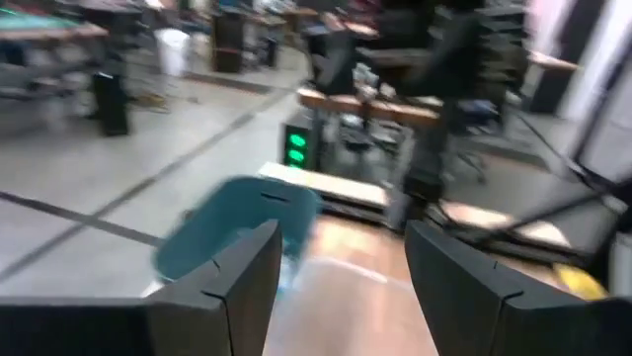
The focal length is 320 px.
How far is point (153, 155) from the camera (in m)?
2.739
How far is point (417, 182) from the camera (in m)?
0.643
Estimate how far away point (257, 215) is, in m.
0.632
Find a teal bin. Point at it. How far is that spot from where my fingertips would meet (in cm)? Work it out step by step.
Where the fingertips would meet: at (347, 236), depth ≈ 11.0 cm
Teal bin: at (251, 201), depth ≈ 62.2 cm
Ahead = object depth - fingertip depth = 62.2 - 11.0 = 51.2 cm
Right of the fingertips ≈ -14.0 cm
Down from the fingertips ≈ 2.1 cm
Total distance = sqrt(ahead^2 + right^2 + down^2) = sqrt(51.2^2 + (-14.0)^2 + 2.1^2) = 53.1 cm
